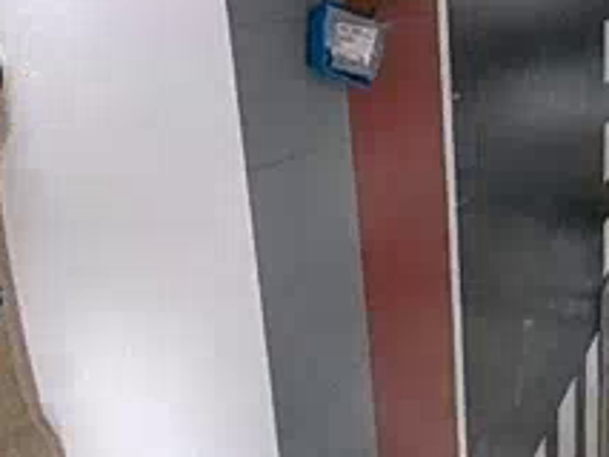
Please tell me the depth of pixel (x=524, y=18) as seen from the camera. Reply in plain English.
Seen from the camera, pixel (x=524, y=18) lies at a depth of 152.5 in.
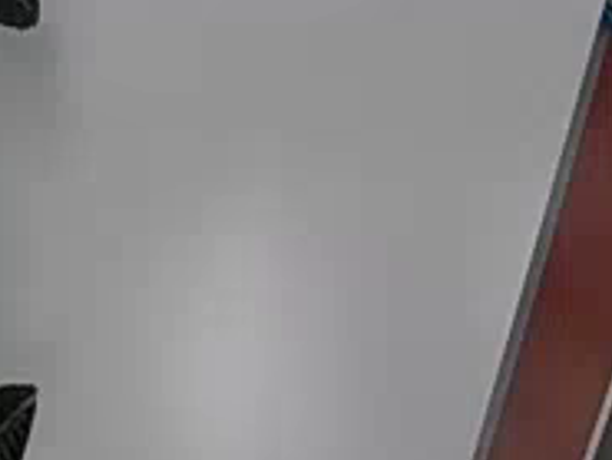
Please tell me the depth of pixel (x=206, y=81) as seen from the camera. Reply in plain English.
Seen from the camera, pixel (x=206, y=81) lies at a depth of 10.4 in.
